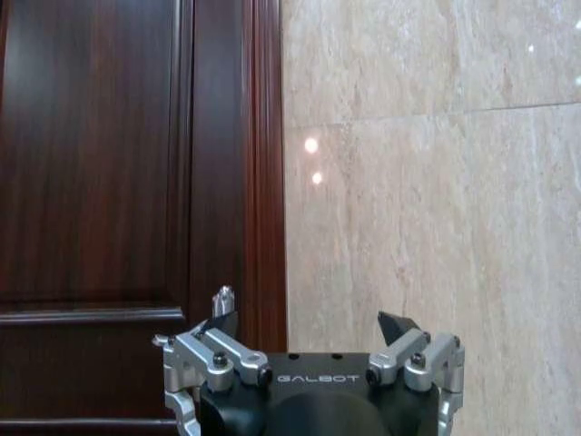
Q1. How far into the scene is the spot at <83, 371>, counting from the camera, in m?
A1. 0.540m.

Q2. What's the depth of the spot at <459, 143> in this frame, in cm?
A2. 42.1cm.

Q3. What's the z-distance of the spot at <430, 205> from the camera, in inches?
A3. 16.4in.

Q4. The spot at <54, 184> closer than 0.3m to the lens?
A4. No.

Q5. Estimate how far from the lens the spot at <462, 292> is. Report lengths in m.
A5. 0.399m.

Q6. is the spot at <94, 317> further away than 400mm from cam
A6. Yes.

